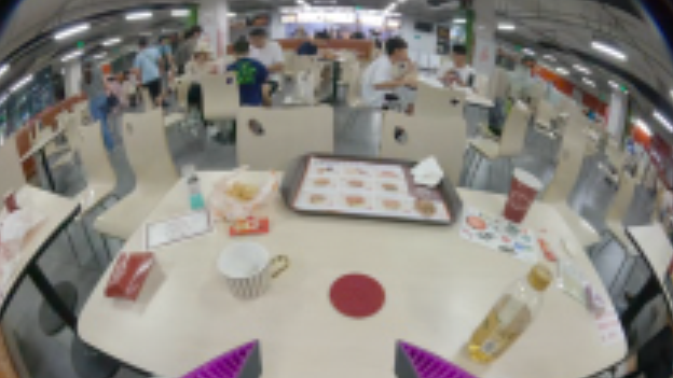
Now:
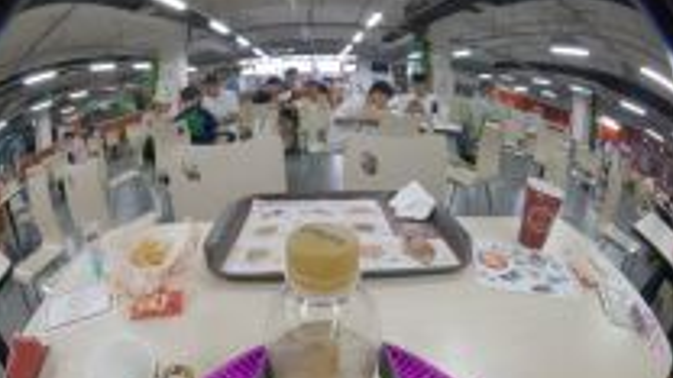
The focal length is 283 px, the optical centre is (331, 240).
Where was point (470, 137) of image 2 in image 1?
[502, 112]
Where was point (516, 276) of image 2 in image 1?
[489, 237]
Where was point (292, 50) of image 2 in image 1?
[335, 1]
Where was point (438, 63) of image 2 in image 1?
[481, 33]
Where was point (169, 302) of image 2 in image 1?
[259, 225]
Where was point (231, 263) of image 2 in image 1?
[299, 202]
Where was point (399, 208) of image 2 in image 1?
[417, 176]
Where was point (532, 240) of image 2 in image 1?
[513, 215]
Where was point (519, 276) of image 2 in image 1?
[492, 237]
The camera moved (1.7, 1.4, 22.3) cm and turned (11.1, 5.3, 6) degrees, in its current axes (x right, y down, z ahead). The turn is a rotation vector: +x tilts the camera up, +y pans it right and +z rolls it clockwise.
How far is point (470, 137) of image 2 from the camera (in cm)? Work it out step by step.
In image 1: (502, 112)
Lens distortion: too large to triangulate
Depth: about 223.9 cm
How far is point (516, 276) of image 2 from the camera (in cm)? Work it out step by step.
In image 1: (489, 237)
Lens distortion: too large to triangulate
Depth: about 38.0 cm
